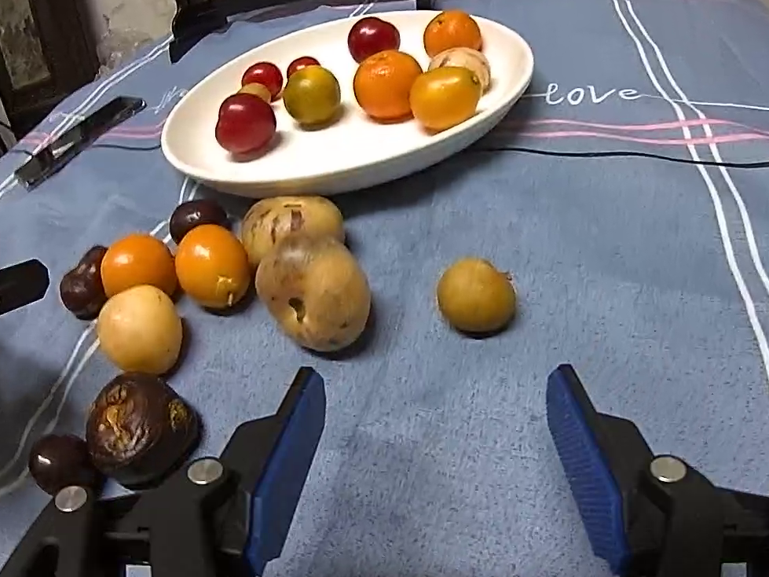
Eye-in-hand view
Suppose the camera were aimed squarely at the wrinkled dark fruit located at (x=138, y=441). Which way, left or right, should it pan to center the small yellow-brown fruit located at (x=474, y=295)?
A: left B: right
B

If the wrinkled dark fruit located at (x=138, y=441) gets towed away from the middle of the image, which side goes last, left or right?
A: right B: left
A

